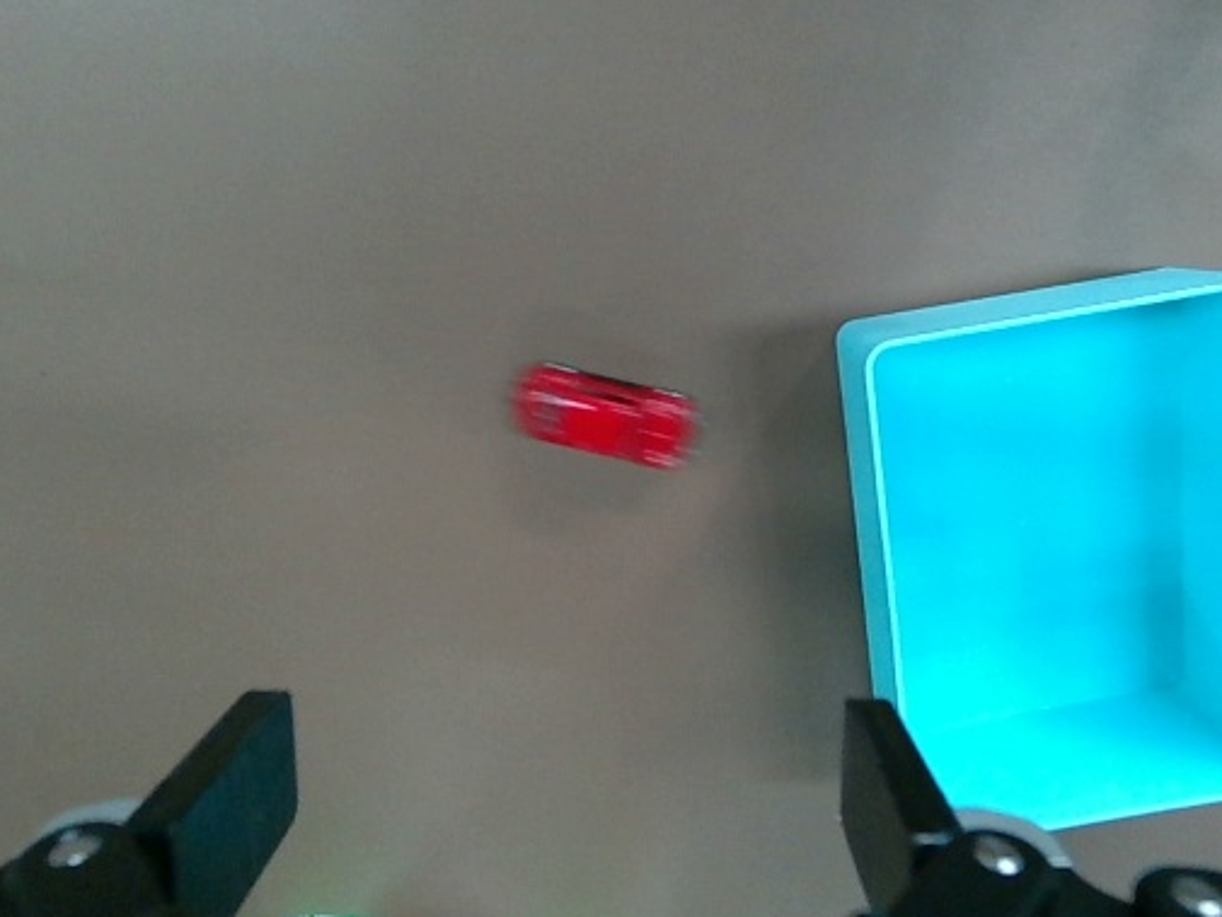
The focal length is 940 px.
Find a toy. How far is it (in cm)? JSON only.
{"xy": [606, 412], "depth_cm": 56.5}
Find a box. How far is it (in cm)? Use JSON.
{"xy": [1070, 521], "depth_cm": 62.5}
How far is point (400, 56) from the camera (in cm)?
53.0
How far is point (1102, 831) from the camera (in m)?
0.691
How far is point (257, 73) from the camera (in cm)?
52.9
